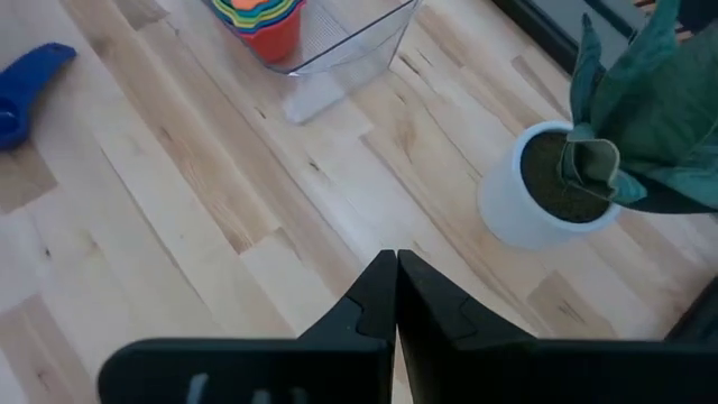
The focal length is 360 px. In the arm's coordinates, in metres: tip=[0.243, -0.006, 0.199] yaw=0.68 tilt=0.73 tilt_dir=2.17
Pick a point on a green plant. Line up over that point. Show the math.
Green plant: at (640, 156)
Spot straight below the gripper: (360, 317)
Offset right in the picture ~ 0.156 m
Offset up in the picture ~ 0.081 m
Picture right, in the arm's axes = (cos(yaw), sin(yaw)) = (cos(0.68), sin(0.68)) = (0.778, 0.629)
Picture up, in the arm's axes = (-sin(yaw), cos(yaw)) = (-0.629, 0.778)
Move = offset right * picture right + offset up * picture up = 0.156 * (0.778, 0.629) + 0.081 * (-0.629, 0.778) = (0.070, 0.161) m
Target = tip + move = (0.243, -0.006) + (0.070, 0.161) = (0.313, 0.155) m
Distance to move = sqrt(0.070**2 + 0.161**2) = 0.176 m
Lined up before the move (within 0.02 m)? 0.176 >= 0.02, so no
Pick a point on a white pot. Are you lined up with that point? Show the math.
White pot: at (522, 225)
Spot straight below the gripper: (360, 317)
Offset right in the picture ~ 0.131 m
Offset up in the picture ~ 0.070 m
Picture right, in the arm's axes = (cos(yaw), sin(yaw)) = (cos(0.68), sin(0.68)) = (0.778, 0.629)
Picture up, in the arm's axes = (-sin(yaw), cos(yaw)) = (-0.629, 0.778)
Move = offset right * picture right + offset up * picture up = 0.131 * (0.778, 0.629) + 0.070 * (-0.629, 0.778) = (0.058, 0.137) m
Target = tip + move = (0.243, -0.006) + (0.058, 0.137) = (0.301, 0.131) m
Distance to move = sqrt(0.058**2 + 0.137**2) = 0.149 m
Lined up (within 0.02 m)? 0.149 >= 0.02, so no
